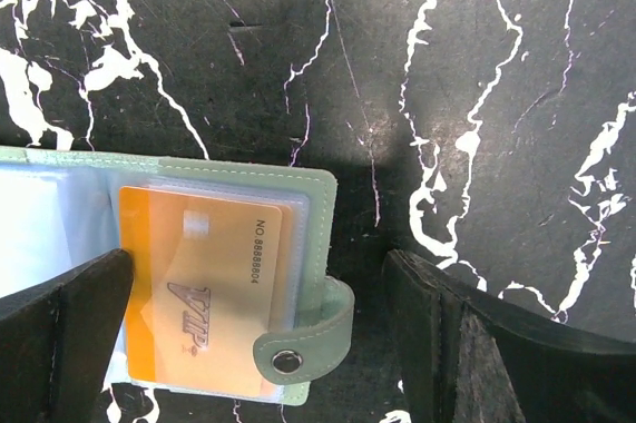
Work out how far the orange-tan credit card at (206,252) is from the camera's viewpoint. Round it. 15 centimeters.
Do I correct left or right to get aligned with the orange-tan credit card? Left.
